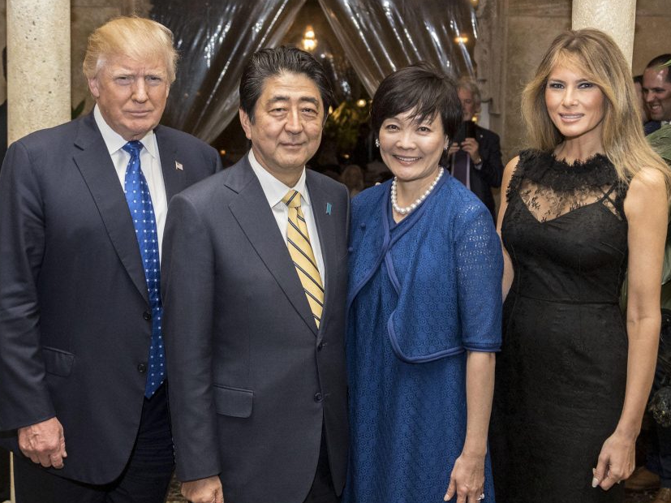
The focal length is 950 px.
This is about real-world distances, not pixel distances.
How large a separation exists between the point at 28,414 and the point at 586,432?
144 centimetres

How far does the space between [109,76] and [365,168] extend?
5.14 metres

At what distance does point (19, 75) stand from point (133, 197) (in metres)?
1.44

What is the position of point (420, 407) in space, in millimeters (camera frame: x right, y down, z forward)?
(213, 391, 2375)

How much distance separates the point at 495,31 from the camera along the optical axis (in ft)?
22.9

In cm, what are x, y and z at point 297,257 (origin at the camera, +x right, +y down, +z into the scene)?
(-9, 1, 230)

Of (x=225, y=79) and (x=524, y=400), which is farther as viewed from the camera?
(x=225, y=79)

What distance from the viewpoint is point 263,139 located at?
2.26 m

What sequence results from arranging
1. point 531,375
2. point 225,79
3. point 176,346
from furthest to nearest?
point 225,79
point 531,375
point 176,346

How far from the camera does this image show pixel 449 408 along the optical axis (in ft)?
7.74

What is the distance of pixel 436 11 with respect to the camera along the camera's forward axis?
6.64 metres

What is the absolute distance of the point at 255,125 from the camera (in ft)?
7.45

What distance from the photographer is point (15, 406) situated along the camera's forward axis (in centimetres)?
239

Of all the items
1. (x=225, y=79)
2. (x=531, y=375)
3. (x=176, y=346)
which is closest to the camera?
(x=176, y=346)

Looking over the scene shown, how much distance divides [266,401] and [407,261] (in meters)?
0.49

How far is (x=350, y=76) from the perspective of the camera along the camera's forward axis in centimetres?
770

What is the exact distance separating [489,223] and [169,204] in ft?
2.53

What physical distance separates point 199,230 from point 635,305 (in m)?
1.12

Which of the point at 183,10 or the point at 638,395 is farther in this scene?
the point at 183,10

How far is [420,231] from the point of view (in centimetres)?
235

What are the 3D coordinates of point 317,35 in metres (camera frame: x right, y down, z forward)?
(-0.14, -1.70, 7.49)

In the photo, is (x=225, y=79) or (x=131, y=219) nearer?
(x=131, y=219)

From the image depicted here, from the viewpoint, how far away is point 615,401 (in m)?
2.50
